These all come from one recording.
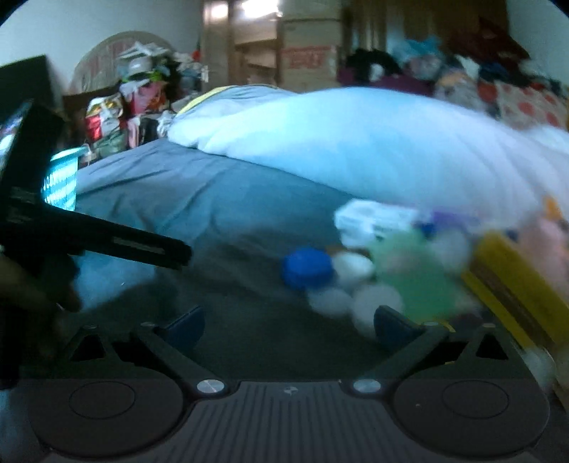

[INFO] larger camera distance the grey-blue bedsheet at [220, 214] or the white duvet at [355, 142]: white duvet
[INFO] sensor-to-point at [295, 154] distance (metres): 0.500
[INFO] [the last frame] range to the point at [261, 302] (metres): 0.217
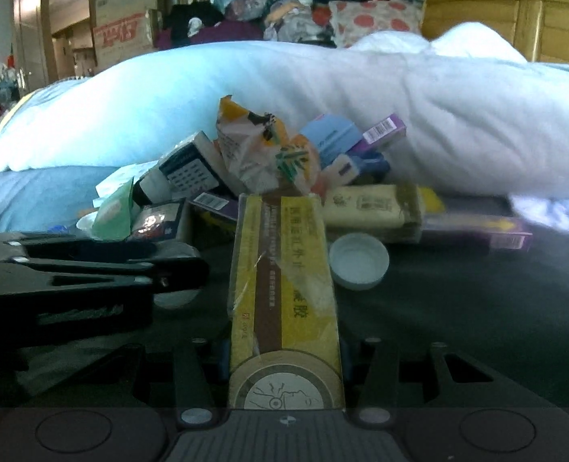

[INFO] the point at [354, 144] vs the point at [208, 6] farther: point at [208, 6]
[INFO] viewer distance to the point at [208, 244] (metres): 0.242
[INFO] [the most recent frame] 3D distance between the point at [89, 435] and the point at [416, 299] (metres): 0.183
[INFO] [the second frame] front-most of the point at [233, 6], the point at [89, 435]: point at [89, 435]
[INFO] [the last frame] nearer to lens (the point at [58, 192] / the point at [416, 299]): point at [416, 299]
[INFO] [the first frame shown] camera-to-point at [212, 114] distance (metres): 0.845
